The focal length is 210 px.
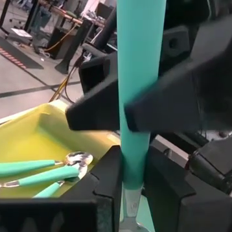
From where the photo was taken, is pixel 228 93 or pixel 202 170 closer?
pixel 228 93

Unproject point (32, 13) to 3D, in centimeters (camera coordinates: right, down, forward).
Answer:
(-153.3, -187.8, 383.7)

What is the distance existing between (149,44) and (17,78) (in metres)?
2.81

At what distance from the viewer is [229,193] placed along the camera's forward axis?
0.37 metres

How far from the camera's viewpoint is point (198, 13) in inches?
5.30

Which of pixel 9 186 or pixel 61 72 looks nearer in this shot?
pixel 9 186

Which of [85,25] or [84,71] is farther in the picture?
[85,25]

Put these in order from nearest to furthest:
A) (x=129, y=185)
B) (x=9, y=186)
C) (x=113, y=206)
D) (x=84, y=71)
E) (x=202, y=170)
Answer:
(x=113, y=206) → (x=129, y=185) → (x=84, y=71) → (x=9, y=186) → (x=202, y=170)

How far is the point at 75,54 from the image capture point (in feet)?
12.75

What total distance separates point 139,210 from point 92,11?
469.9cm

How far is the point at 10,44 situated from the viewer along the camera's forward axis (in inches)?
133.93

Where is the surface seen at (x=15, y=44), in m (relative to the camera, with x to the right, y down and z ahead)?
(-1.710, -1.214, 3.530)

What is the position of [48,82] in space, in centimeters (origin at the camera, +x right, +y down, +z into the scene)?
(-94.9, -46.7, 293.0)

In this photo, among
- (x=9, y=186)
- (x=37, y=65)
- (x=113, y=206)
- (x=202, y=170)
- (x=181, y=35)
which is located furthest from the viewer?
(x=37, y=65)

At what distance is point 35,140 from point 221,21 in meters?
0.36

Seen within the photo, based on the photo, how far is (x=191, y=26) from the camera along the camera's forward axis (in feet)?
0.45

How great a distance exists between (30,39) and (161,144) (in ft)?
12.27

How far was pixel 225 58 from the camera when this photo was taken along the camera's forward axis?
0.312 feet

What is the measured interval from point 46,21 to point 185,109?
463.5 cm

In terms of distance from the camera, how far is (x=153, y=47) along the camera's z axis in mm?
74

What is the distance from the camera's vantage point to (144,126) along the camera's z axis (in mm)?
80

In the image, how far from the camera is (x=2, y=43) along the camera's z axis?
3263mm

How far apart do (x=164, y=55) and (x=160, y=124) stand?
0.213 feet
